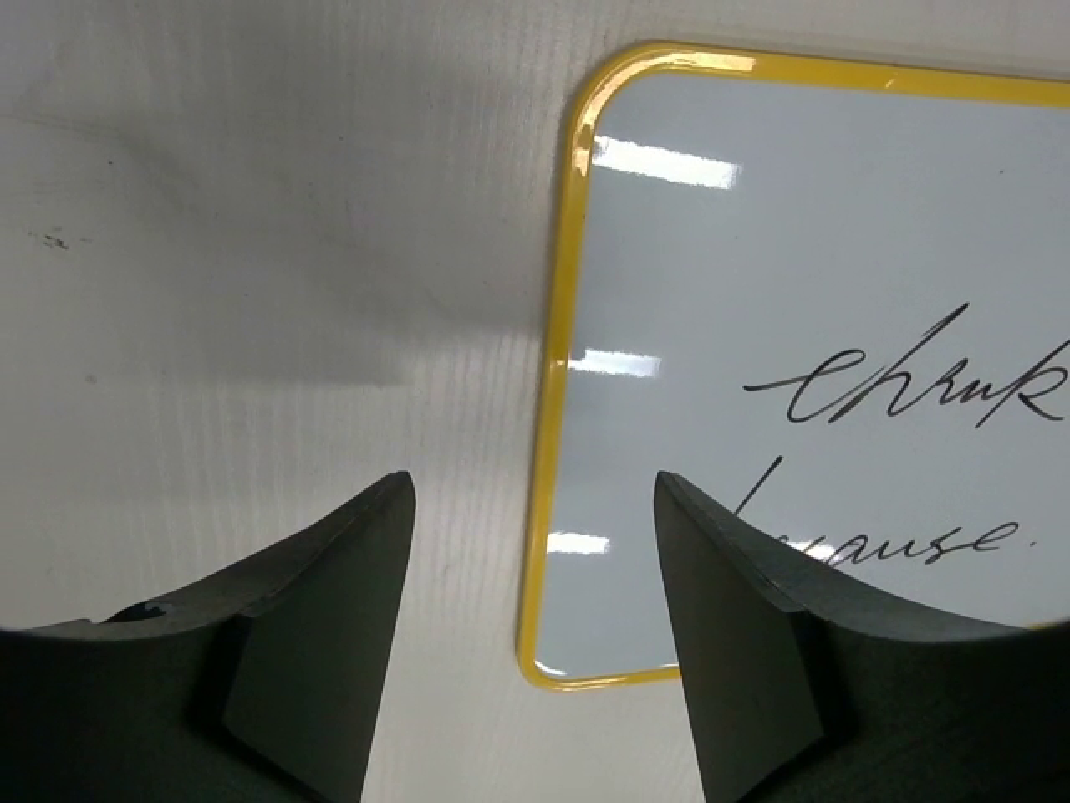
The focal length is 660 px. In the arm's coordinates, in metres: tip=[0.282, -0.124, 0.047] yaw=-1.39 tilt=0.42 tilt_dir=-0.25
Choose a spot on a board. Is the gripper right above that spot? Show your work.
Board: pixel (811, 276)
Spot straight below the gripper: (507, 408)
Gap right in the image ≈ 0.085 m
Gap up in the image ≈ 0.033 m
Image right, in the arm's axes = (cos(yaw), sin(yaw)) = (cos(-1.39), sin(-1.39)) = (0.180, -0.984)
Image up, in the arm's axes = (-sin(yaw), cos(yaw)) = (0.984, 0.180)
Move = gap right × image right + gap up × image up = 0.085 × (0.180, -0.984) + 0.033 × (0.984, 0.180) = (0.048, -0.078) m
Goal = tip + move = (0.282, -0.124) + (0.048, -0.078) = (0.330, -0.202) m
Distance to move = √(0.048² + (-0.078)²) = 0.092 m
Lined up (within 0.02 m)? 0.092 ≥ 0.02, so no
